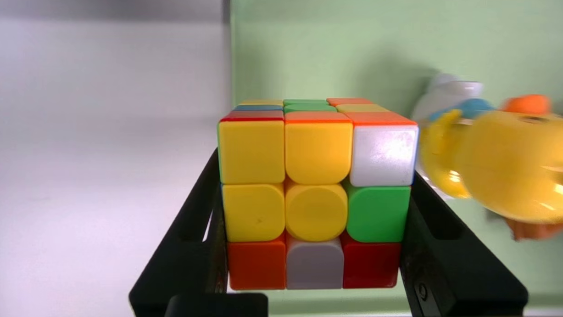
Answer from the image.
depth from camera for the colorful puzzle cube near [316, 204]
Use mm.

~100 millimetres.

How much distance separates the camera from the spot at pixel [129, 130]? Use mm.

~224 millimetres.

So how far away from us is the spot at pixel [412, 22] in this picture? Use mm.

~224 millimetres.

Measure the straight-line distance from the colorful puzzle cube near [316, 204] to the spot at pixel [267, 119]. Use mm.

~33 millimetres.

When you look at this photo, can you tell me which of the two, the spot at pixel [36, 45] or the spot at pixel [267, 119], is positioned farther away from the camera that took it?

The spot at pixel [36, 45].

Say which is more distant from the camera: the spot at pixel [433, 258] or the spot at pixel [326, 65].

The spot at pixel [326, 65].

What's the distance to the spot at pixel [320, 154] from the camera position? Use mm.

~95 millimetres.

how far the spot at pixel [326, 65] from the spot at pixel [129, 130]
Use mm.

~158 millimetres.

